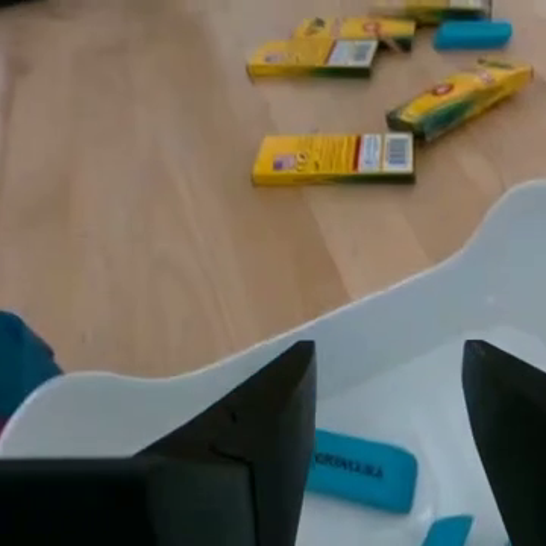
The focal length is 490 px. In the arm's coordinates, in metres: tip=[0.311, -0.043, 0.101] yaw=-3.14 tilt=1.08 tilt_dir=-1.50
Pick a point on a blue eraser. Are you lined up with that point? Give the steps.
Blue eraser: pixel (361, 469)
Where the gripper would land if lowered straight down: (401, 487)
Offset right in the image ~ -0.014 m
Offset up in the image ~ 0.007 m
Image right, in the arm's axes = (cos(yaw), sin(yaw)) = (cos(-3.14), sin(-3.14)) = (-1.000, -0.002)
Image up, in the arm's axes = (-sin(yaw), cos(yaw)) = (0.002, -1.000)
Move = offset right * image right + offset up * image up = -0.014 * (-1.000, -0.002) + 0.007 * (0.002, -1.000) = (0.014, -0.007) m
Target = tip + move = (0.311, -0.043) + (0.014, -0.007) = (0.325, -0.050) m
Distance to move = sqrt(0.014**2 + (-0.007)**2) = 0.016 m
Lined up (within 0.02 m)? 0.016 < 0.02, so yes
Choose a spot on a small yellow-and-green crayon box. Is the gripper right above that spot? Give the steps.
Small yellow-and-green crayon box: pixel (301, 160)
Where the gripper would land if lowered straight down: (401, 487)
Offset right in the image ~ -0.047 m
Offset up in the image ~ 0.189 m
Image right, in the arm's axes = (cos(yaw), sin(yaw)) = (cos(-3.14), sin(-3.14)) = (-1.000, -0.002)
Image up, in the arm's axes = (-sin(yaw), cos(yaw)) = (0.002, -1.000)
Move = offset right * image right + offset up * image up = -0.047 * (-1.000, -0.002) + 0.189 * (0.002, -1.000) = (0.047, -0.189) m
Target = tip + move = (0.311, -0.043) + (0.047, -0.189) = (0.358, -0.232) m
Distance to move = sqrt(0.047**2 + (-0.189)**2) = 0.195 m
Lined up (within 0.02 m)? 0.195 >= 0.02, so no
